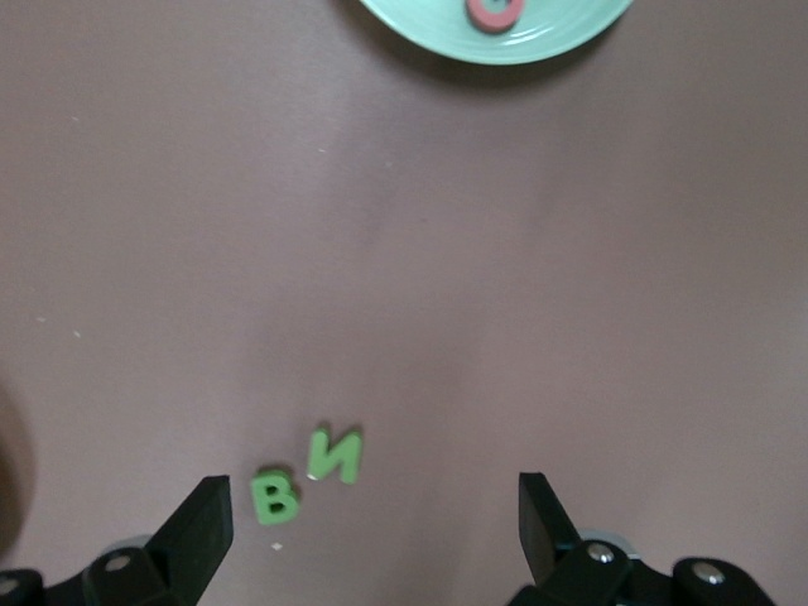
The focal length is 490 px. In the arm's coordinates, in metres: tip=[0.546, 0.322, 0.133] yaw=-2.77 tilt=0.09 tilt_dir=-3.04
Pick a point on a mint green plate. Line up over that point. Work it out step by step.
Mint green plate: pixel (551, 25)
Going straight down, the gripper lands at: (368, 372)
Offset right in the picture: about 0.107 m
Offset up in the picture: about 0.198 m
Picture right, in the arm's axes = (cos(yaw), sin(yaw)) = (cos(-2.77), sin(-2.77)) = (-0.932, -0.363)
Picture up, in the arm's axes = (-sin(yaw), cos(yaw)) = (0.363, -0.932)
Move = offset right * picture right + offset up * picture up = 0.107 * (-0.932, -0.363) + 0.198 * (0.363, -0.932) = (-0.028, -0.223) m
Goal = tip + move = (0.546, 0.322) + (-0.028, -0.223) = (0.518, 0.099) m
Length of the move = sqrt((-0.028)^2 + (-0.223)^2) = 0.225 m
Lined up before moving (within 0.02 m)? 0.225 >= 0.02, so no
